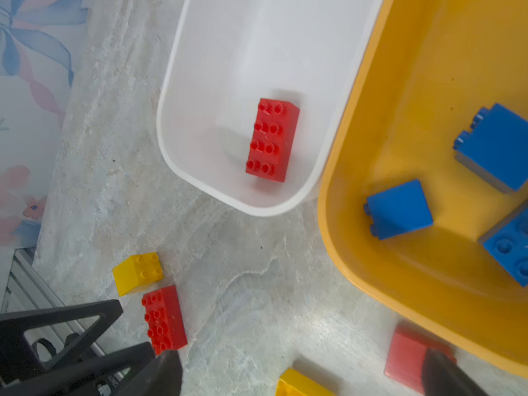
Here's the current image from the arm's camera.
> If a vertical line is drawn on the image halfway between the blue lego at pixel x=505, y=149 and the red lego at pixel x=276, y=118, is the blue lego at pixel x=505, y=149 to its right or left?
Right
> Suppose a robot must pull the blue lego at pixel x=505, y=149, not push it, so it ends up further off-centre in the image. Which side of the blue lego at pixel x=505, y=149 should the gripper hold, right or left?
Right
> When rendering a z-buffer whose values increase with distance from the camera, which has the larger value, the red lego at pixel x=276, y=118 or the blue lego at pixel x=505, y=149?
The red lego
